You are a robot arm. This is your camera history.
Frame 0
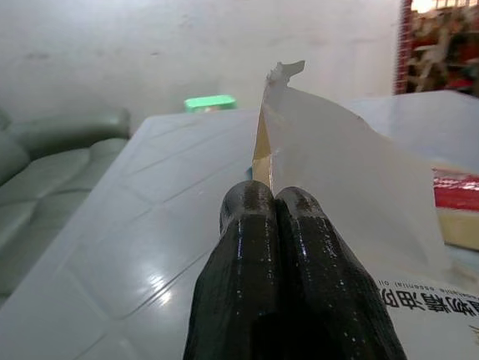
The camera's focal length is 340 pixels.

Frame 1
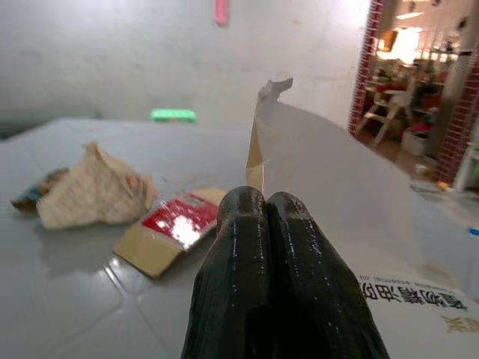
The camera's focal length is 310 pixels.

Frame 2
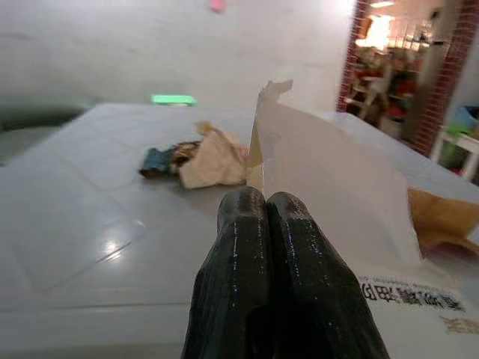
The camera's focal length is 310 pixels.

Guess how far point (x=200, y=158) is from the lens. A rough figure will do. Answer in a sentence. Relative to the camera, point (x=200, y=158) sits at a depth of 16 inches.
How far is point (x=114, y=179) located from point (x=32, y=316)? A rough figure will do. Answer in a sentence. The vector from point (x=114, y=179) to point (x=32, y=316) has a length of 10 inches.
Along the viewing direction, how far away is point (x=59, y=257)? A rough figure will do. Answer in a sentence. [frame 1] The depth of point (x=59, y=257) is 11 inches.
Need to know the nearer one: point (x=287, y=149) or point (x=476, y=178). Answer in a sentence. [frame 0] When point (x=287, y=149) and point (x=476, y=178) are compared by distance to the camera, the closer is point (x=287, y=149).
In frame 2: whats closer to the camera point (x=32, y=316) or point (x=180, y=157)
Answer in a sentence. Comparing point (x=32, y=316) and point (x=180, y=157), the smaller distance from the camera belongs to point (x=32, y=316).
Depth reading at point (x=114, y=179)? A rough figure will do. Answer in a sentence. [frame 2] Point (x=114, y=179) sits 17 inches from the camera.
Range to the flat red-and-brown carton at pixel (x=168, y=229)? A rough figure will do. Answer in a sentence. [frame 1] The flat red-and-brown carton at pixel (x=168, y=229) has a depth from the camera of 12 inches.
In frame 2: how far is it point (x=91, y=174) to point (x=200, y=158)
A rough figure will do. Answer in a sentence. The distance separating point (x=91, y=174) and point (x=200, y=158) is roughly 7 inches.
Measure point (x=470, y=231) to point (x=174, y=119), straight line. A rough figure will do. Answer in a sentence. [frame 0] Measured point to point, point (x=470, y=231) and point (x=174, y=119) are 28 inches apart.
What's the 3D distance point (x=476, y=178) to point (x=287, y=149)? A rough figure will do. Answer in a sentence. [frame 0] The actual distance between point (x=476, y=178) and point (x=287, y=149) is close to 11 inches.
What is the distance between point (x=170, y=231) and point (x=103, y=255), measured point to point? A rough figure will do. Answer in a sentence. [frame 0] As the crow flies, point (x=170, y=231) to point (x=103, y=255) is 3 inches.
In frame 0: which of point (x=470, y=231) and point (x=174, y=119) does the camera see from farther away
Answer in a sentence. Of point (x=470, y=231) and point (x=174, y=119), the one farther from the camera is point (x=174, y=119).
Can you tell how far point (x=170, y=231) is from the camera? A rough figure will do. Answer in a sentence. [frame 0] Judging by eye, point (x=170, y=231) is 14 inches from the camera.
